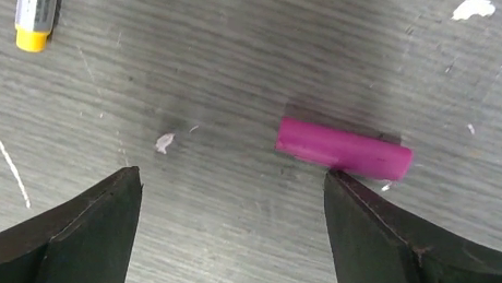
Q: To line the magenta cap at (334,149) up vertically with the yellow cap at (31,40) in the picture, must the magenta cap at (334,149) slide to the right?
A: No
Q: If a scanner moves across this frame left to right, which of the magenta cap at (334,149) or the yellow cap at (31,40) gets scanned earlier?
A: The yellow cap
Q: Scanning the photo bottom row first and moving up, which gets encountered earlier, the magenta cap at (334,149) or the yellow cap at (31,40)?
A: The magenta cap
